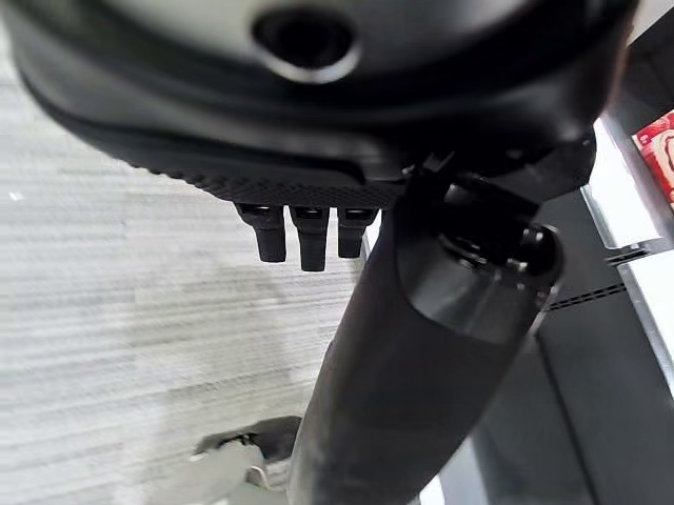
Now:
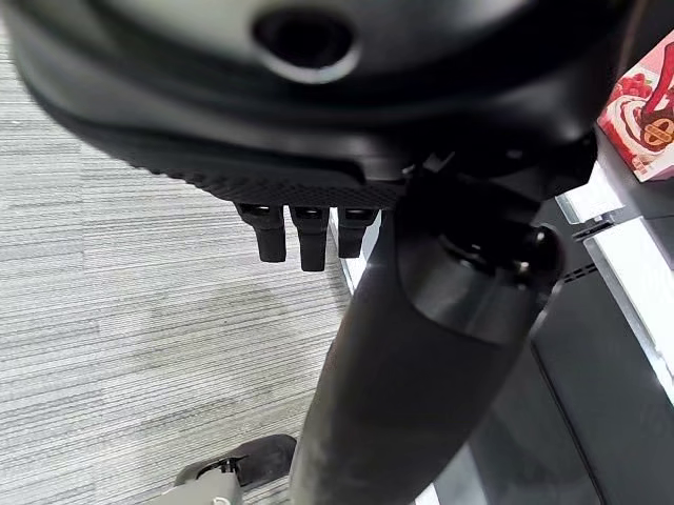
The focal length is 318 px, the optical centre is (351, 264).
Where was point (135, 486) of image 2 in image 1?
[158, 450]
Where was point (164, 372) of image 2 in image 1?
[192, 345]
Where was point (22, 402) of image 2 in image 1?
[60, 359]
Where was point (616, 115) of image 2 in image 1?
[660, 148]
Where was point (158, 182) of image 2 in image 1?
hidden
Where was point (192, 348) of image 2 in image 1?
[218, 325]
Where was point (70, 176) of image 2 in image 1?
hidden
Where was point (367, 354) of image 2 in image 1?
on the gripper
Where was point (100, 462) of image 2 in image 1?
[128, 423]
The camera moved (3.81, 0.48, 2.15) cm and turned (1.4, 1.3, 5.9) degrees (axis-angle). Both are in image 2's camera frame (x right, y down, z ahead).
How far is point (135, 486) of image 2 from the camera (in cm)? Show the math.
Match in image 1: (158, 450)
Lens distortion: small
With the camera's turn undone = (158, 450) rotated by (-1.4, -1.3, -5.9) degrees = (166, 483)
Shift in x = 166 - 135 = 31 px
Pixels from centre = 166 - 351 = -185 px
Depth = (focal length * move right - pixels from centre * move ahead) / shift = (318 * 3.81 - (-185) * 2.15) / 31 = (1211.58 - (-397.75)) / 31 = 1609.33 / 31 = 51.9 cm
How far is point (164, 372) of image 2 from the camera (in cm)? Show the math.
Match in image 1: (192, 345)
Lens distortion: small
With the camera's turn undone = (192, 345) rotated by (-1.4, -1.3, -5.9) degrees = (191, 371)
Shift in x = 191 - 164 = 27 px
Pixels from centre = 191 - 351 = -160 px
Depth = (focal length * move right - pixels from centre * move ahead) / shift = (318 * 3.81 - (-160) * 2.15) / 27 = (1211.58 - (-344)) / 27 = 1555.58 / 27 = 57.6 cm
